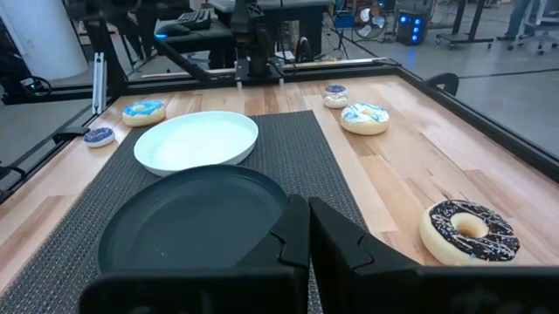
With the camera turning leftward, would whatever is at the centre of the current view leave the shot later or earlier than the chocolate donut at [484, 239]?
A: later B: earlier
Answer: A: later
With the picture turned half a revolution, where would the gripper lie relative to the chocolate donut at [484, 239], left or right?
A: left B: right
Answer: B: right
